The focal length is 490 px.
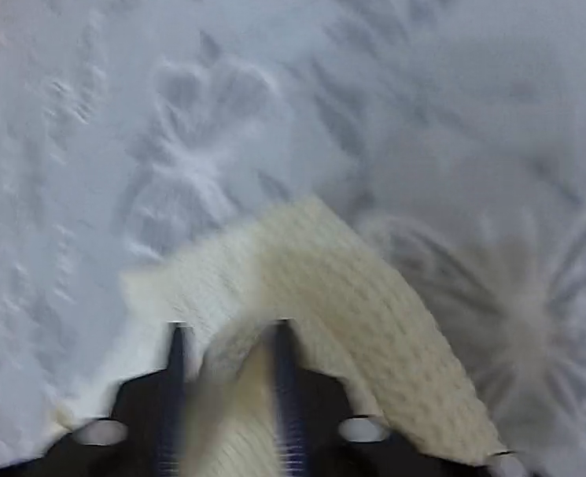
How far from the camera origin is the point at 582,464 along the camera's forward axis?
0.345ft

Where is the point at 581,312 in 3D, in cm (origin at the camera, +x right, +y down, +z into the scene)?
(7.6, 2.0, 11.1)

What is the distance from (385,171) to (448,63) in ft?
0.133

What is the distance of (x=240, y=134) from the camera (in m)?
0.205

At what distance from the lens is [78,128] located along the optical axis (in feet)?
1.112

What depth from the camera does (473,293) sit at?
133mm

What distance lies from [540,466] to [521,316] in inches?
1.72

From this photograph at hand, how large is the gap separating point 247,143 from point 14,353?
0.406 m

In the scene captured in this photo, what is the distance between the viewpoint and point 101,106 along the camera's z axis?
0.307 m

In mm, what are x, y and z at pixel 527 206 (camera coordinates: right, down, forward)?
(65, -8, 123)

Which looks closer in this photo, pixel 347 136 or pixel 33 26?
pixel 347 136

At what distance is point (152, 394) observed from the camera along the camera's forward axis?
9.2cm

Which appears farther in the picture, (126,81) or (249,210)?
(126,81)

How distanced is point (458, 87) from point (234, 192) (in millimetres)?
106

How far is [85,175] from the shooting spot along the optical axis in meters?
0.322

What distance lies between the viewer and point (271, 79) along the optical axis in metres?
0.194

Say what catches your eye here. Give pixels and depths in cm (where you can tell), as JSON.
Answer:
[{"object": "sweater", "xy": [342, 296]}, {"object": "bedspread", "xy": [498, 4], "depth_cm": 12.6}]

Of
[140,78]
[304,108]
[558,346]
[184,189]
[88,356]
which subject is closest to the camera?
[558,346]
